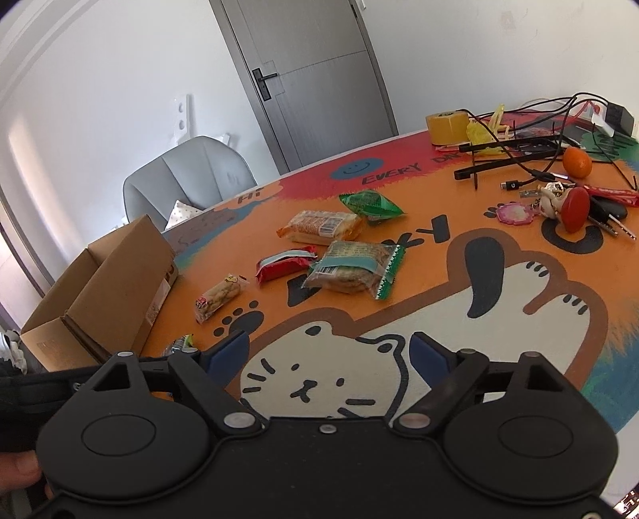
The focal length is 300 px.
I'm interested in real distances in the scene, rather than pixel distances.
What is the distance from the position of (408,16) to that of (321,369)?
1.449 metres

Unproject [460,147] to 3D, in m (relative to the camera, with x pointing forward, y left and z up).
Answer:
(0.398, -0.200, 0.176)

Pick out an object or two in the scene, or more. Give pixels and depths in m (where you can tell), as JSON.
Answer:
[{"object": "blue pack", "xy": [179, 345]}, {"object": "table", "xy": [499, 319], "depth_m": 0.175}]

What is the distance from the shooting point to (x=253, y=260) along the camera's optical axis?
352 mm

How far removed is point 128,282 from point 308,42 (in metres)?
1.903

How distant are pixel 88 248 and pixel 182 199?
2.111 feet

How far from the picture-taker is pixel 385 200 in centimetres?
30.5

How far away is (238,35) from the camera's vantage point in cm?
142.1

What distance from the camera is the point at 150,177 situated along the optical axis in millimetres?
885

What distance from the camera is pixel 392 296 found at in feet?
0.750

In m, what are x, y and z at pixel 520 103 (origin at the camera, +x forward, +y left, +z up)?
(0.652, -0.565, 0.470)

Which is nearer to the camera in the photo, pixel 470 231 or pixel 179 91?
pixel 470 231

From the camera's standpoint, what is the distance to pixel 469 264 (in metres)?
0.226

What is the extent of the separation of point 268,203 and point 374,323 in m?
0.348

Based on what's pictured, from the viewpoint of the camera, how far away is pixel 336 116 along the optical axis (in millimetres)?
1826

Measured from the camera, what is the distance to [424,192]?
34.8cm

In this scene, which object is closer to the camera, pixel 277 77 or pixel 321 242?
pixel 321 242

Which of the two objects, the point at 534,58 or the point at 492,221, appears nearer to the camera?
the point at 492,221
